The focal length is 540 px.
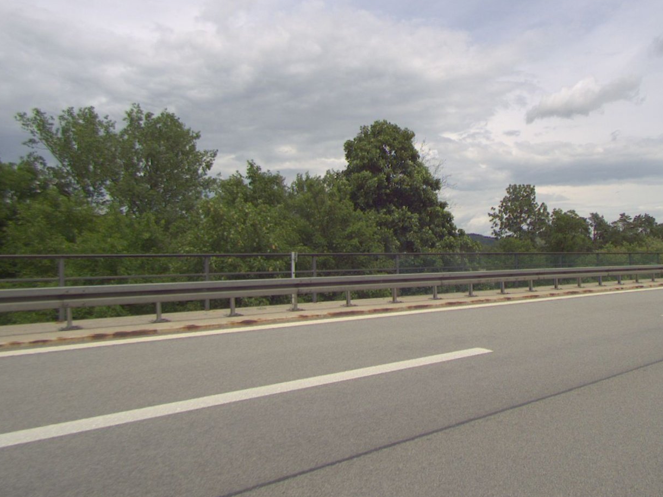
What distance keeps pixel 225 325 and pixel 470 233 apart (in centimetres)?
2603

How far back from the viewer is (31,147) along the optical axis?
51.1 m

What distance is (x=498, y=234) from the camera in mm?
71268

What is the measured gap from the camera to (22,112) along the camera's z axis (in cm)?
4976

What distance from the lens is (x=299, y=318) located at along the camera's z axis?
33.1ft

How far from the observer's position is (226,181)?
92.9 ft

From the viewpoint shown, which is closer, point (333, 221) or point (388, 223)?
point (333, 221)

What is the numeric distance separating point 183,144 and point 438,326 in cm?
4385

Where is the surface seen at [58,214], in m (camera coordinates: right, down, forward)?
(-12.08, -1.47, 25.57)

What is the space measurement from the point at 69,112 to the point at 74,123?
129 centimetres

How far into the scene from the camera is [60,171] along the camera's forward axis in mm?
50579

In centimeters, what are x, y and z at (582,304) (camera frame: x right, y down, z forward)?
(589, 128, 1213)

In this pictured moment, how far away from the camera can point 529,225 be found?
67.6m

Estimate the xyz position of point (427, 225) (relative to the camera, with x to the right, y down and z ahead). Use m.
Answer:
(5.27, -1.22, 28.80)

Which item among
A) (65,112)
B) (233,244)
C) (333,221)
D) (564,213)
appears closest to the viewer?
(233,244)

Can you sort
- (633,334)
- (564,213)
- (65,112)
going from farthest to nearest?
1. (564,213)
2. (65,112)
3. (633,334)

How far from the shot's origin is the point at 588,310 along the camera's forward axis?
1117 cm

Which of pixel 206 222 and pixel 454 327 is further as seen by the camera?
pixel 206 222

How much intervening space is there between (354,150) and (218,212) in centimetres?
1237

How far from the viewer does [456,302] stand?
12453mm

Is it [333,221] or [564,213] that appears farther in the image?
[564,213]

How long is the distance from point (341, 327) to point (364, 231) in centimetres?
1618

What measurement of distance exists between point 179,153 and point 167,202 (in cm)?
448
